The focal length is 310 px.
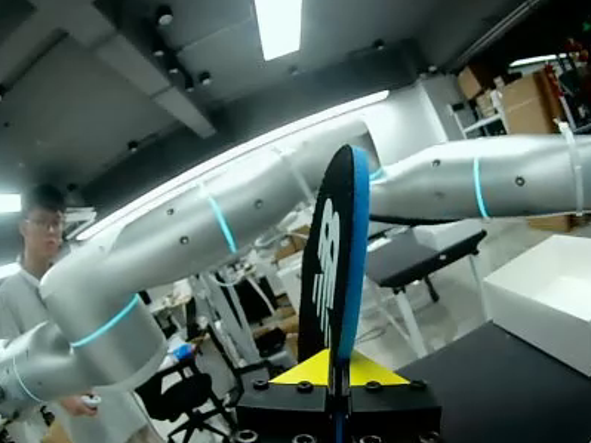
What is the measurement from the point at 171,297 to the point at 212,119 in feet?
10.026

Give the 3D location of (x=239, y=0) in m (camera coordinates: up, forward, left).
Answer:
(2.152, 2.492, 0.633)

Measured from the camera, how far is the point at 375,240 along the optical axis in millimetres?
2555

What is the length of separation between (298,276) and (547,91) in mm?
3636

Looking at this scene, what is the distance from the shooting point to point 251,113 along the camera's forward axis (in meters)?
4.931

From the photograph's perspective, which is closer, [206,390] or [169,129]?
[206,390]

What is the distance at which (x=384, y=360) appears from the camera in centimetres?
214.2

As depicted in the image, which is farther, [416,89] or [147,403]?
[416,89]

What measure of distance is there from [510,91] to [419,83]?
2.149 meters

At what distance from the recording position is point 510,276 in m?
0.647

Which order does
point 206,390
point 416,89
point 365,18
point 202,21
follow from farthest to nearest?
1. point 416,89
2. point 365,18
3. point 202,21
4. point 206,390

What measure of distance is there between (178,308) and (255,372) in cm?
320.1

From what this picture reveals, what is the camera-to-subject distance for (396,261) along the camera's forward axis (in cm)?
175.6

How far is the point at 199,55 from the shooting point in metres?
3.203

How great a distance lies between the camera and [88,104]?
118.18 inches

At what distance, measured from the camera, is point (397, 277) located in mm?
1556

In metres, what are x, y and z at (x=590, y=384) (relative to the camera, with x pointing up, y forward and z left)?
(-0.294, 0.316, -0.522)

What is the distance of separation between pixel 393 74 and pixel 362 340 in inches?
169.13

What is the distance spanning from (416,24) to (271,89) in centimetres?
257.6

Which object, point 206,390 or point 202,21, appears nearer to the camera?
point 206,390

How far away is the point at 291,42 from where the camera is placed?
2.143 metres

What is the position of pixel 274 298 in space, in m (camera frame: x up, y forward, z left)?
(-1.162, 4.683, 0.332)

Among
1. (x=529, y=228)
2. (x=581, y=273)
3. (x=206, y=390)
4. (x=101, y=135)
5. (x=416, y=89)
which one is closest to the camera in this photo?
(x=581, y=273)
